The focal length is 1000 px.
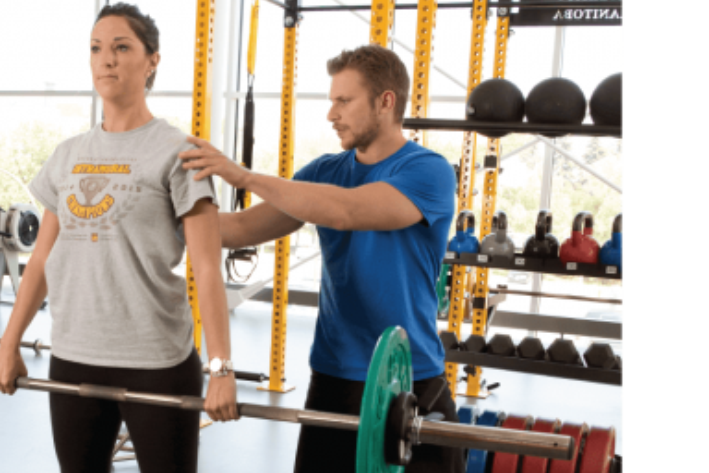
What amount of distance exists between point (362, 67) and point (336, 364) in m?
0.65

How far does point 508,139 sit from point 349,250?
6060mm

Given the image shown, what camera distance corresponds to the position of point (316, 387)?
91.2 inches

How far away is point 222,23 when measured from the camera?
8.23 m

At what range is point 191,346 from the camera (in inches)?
79.5

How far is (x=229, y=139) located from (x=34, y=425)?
11.4ft

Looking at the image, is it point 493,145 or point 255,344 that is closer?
point 493,145

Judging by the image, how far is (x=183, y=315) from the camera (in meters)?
2.02

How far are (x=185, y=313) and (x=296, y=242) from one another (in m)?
5.92

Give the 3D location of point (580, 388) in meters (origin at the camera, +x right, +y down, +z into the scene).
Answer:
(1.30, 0.90, 6.10)

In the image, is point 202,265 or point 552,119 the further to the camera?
point 552,119

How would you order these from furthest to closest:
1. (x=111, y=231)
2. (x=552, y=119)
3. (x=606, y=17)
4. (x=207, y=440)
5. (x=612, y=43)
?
(x=612, y=43) → (x=606, y=17) → (x=207, y=440) → (x=552, y=119) → (x=111, y=231)

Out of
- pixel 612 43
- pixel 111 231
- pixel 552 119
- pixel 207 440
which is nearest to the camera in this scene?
pixel 111 231

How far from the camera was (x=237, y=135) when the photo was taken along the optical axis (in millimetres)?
7940

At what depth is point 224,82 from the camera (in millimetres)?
8314

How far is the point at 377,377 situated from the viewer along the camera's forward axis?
174 centimetres

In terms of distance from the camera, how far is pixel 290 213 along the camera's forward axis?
6.74 feet

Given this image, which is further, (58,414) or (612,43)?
(612,43)

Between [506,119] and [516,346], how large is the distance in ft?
2.90

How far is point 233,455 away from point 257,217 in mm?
2109

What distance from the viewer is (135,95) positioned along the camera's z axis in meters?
2.03

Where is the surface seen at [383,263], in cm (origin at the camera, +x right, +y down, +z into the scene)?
(6, 6, 221)

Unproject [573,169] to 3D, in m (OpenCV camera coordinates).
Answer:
(1.65, -0.50, 8.19)
